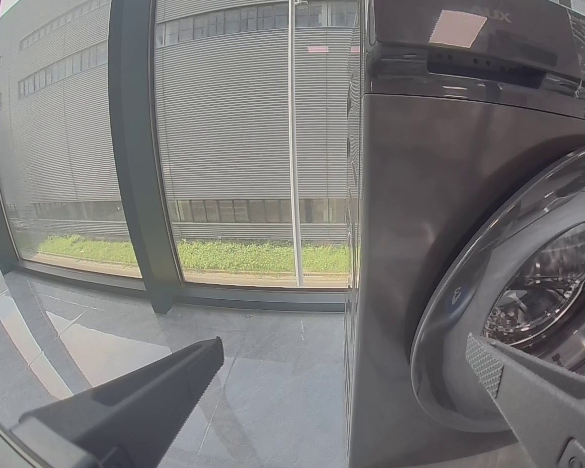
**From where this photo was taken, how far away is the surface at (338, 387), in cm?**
65.7 centimeters

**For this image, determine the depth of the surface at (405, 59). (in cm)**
16.0 centimeters

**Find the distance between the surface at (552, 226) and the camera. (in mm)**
174 millimeters

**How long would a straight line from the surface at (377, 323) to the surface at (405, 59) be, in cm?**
25.2 centimeters

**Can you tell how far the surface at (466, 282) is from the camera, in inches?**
7.8 inches

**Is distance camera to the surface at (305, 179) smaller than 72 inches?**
yes

